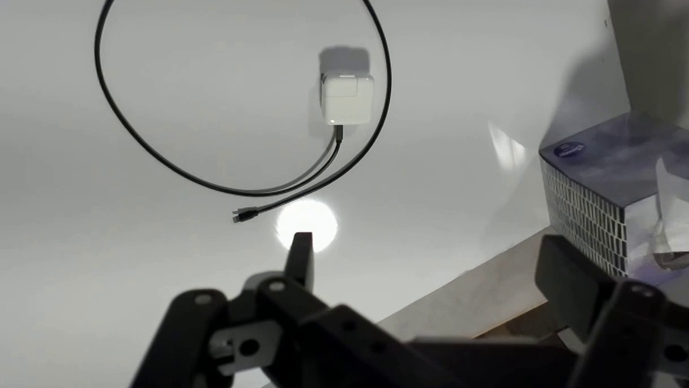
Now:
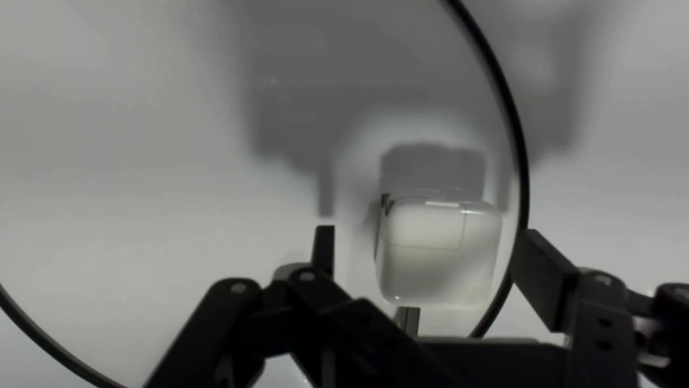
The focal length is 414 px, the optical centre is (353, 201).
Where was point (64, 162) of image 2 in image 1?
[163, 67]
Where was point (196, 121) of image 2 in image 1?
[226, 42]
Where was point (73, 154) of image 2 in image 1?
[166, 63]
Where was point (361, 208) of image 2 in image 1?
[311, 81]
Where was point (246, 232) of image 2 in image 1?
[256, 97]
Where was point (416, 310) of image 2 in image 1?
[341, 127]
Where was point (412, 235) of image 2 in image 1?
[334, 92]
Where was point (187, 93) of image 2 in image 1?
[220, 28]
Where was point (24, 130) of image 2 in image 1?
[141, 52]
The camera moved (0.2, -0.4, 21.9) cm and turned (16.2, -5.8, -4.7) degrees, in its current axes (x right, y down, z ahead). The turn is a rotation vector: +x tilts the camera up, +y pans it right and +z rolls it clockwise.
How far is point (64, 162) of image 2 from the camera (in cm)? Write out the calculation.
Match in image 1: (163, 67)
Lens distortion: small
Without the rotation = (163, 67) rotated by (-16.2, 5.8, 4.7) degrees = (226, 179)
Shift in x = 226 - 64 = 162 px
Pixels from centre = 226 - 353 = -127 px
Depth = (focal length * move right - pixels from centre * move ahead) / shift = (414 * 0.2 - (-127) * 21.9) / 162 = (82.8 - (-2781.3)) / 162 = 2864.1 / 162 = 17.7 cm
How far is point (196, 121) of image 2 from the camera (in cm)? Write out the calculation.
Match in image 1: (226, 42)
Lens distortion: small
Without the rotation = (226, 42) rotated by (-16.2, 5.8, 4.7) degrees = (285, 161)
Shift in x = 285 - 196 = 89 px
Pixels from centre = 285 - 353 = -68 px
Depth = (focal length * move right - pixels from centre * move ahead) / shift = (414 * 0.2 - (-68) * 21.9) / 89 = (82.8 - (-1489.2)) / 89 = 1572 / 89 = 17.7 cm
